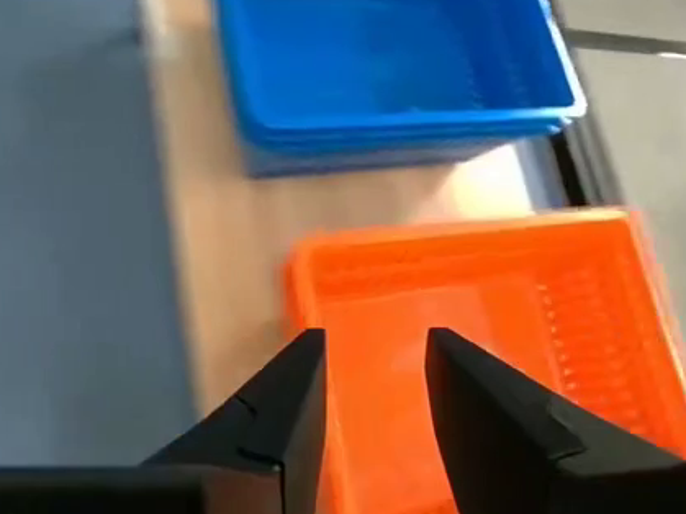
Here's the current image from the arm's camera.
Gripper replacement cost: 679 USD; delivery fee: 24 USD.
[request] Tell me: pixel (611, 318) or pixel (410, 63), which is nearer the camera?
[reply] Pixel (611, 318)
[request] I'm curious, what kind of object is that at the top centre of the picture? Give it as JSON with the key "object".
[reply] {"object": "plastic basket"}
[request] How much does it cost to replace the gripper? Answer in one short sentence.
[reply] Replacing the gripper costs 679 USD.
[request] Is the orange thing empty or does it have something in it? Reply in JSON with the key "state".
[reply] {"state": "empty"}
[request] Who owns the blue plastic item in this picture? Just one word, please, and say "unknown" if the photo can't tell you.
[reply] Unknown
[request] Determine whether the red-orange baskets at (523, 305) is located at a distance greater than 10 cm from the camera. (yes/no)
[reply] Yes
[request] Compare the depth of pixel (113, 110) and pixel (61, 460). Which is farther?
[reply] Pixel (113, 110)
